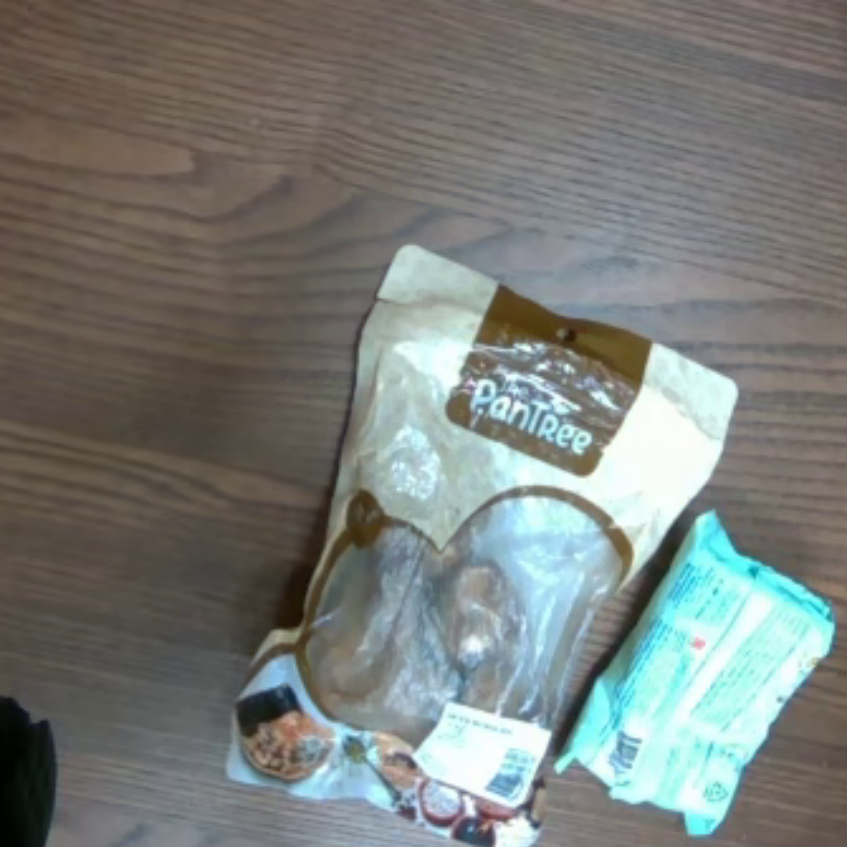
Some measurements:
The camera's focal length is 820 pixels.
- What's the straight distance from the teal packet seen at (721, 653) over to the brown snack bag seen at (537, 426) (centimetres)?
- 12.1 cm
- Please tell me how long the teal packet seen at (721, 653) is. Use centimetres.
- 11.6 cm
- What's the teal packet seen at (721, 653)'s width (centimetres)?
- 7.1 cm
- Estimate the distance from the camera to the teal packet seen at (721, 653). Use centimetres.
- 33.9 cm
